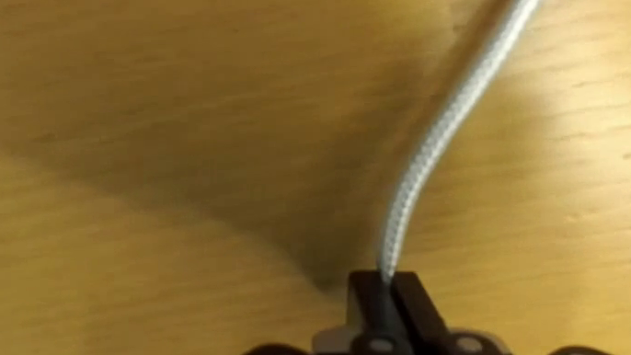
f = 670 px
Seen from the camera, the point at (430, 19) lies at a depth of 15.5 centimeters.
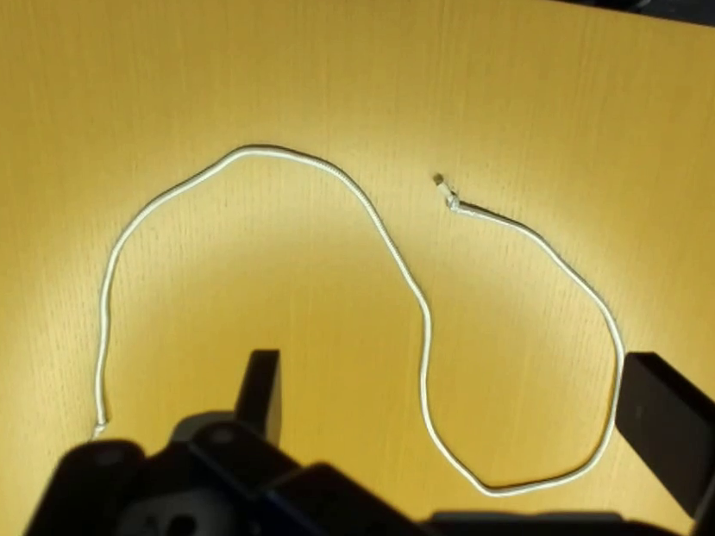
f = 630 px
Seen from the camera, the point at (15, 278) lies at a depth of 52.4 centimeters.
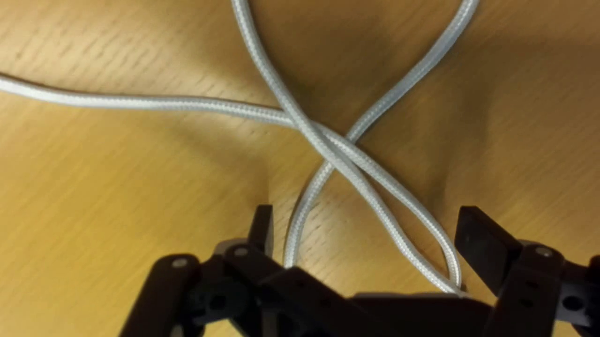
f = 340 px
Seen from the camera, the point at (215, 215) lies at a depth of 17.3 centimeters.
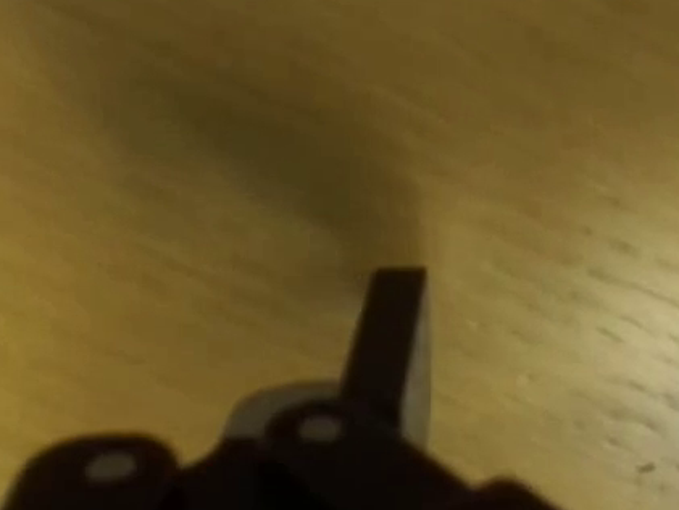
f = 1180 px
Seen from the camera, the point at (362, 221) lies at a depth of 16.1 centimeters.
